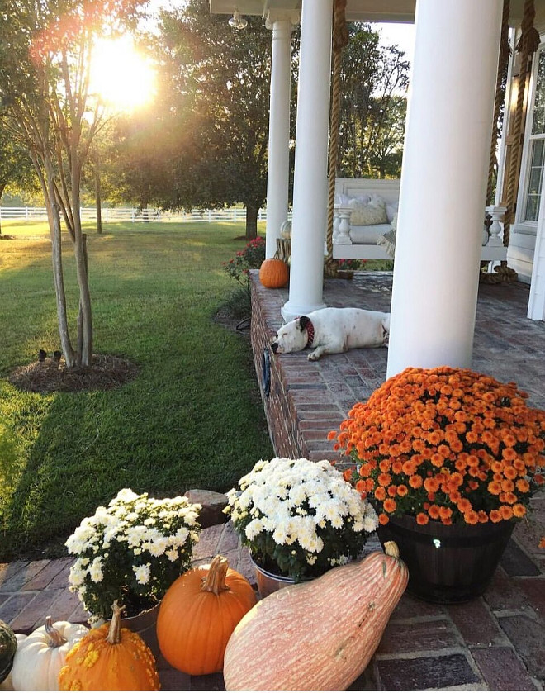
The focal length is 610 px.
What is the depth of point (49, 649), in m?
1.886
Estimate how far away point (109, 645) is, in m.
1.687
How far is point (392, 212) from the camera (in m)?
7.266
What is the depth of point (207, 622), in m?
1.810
